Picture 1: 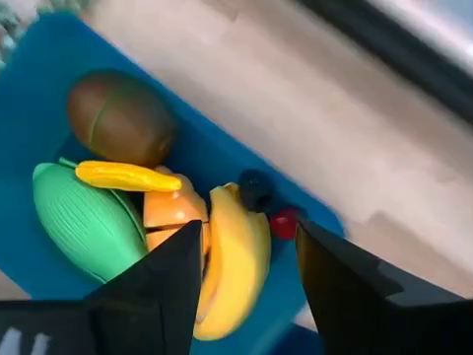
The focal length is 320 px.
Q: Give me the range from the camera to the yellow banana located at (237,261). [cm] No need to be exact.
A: 18 centimetres
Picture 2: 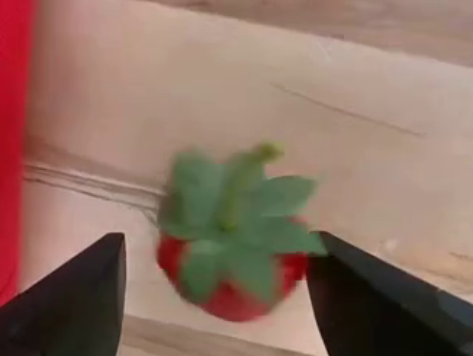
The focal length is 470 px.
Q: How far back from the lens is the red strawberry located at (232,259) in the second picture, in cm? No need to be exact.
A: 10 centimetres
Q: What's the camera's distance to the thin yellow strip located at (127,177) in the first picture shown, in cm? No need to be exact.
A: 18 centimetres
